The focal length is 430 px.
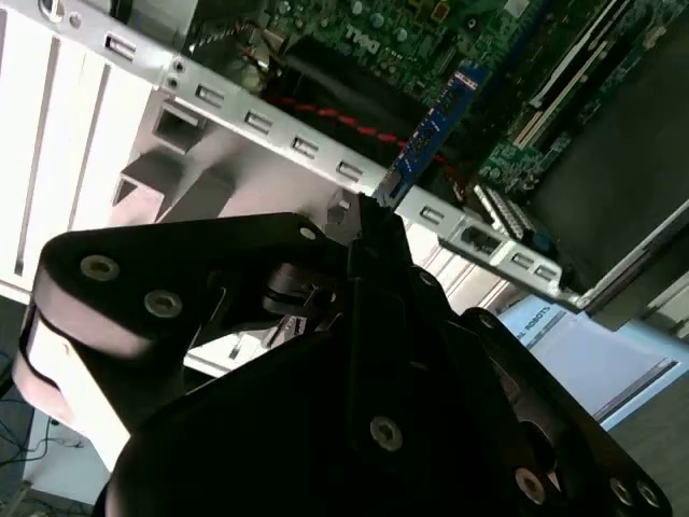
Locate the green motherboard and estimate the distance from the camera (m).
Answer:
(537,97), 0.255 m

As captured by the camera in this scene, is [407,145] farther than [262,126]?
No

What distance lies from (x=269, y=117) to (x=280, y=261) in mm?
94

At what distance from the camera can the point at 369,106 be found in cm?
19.2

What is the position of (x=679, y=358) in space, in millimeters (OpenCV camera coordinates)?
(349, 107, 437)

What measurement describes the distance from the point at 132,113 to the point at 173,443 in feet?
1.165

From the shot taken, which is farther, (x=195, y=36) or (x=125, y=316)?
(x=195, y=36)

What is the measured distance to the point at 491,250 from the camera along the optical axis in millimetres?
210

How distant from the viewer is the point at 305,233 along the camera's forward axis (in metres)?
0.117

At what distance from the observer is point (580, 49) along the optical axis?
23.9cm

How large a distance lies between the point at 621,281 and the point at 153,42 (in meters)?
0.248

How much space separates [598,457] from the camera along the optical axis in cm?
8.9

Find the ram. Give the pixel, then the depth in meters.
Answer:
(433, 130), 0.146 meters

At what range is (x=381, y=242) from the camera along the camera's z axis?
132mm

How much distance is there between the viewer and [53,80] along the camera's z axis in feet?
1.102

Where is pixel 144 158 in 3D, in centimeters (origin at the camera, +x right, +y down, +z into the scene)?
(-17.0, -8.2, 36.3)

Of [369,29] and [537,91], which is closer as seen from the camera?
[537,91]

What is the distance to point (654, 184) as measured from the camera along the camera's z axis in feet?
0.778

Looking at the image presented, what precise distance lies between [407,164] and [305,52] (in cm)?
11.0
